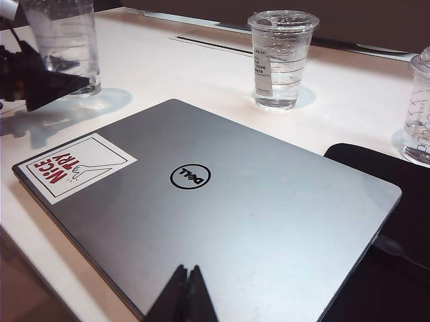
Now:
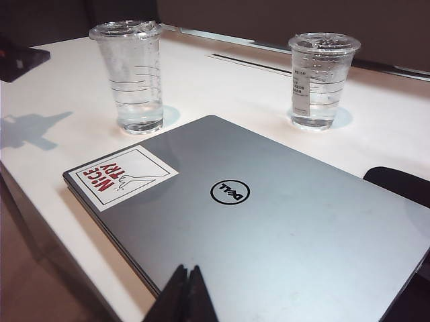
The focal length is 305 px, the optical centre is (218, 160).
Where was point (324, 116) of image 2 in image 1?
[287, 96]
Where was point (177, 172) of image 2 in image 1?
[135, 159]
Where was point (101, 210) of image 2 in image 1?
[52, 203]
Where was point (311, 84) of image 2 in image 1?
[272, 64]
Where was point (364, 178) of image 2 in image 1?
[325, 155]
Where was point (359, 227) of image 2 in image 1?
[318, 203]
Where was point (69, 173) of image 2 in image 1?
[19, 166]
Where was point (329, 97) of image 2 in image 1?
[291, 76]
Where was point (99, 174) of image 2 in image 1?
[51, 165]
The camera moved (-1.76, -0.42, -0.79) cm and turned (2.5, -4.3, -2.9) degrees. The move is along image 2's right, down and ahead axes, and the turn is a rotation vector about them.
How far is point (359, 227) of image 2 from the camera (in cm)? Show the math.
Match in image 1: (318, 203)
Lens distortion: small
Corrected for the turn = (318, 203) rotated by (-2.5, 4.3, 2.9) degrees = (342, 224)
Disparity in x = 342 - 359 = -17 px
Pixels from centre = 342 - 218 = 124 px
Depth = (focal length · move right - pixels from centre · move ahead) / disparity = (305 · (-1.76) - 124 · (-0.79)) / (-17) = (-536.8 - (-97.96)) / (-17) = -438.84 / (-17) = 25.8 cm
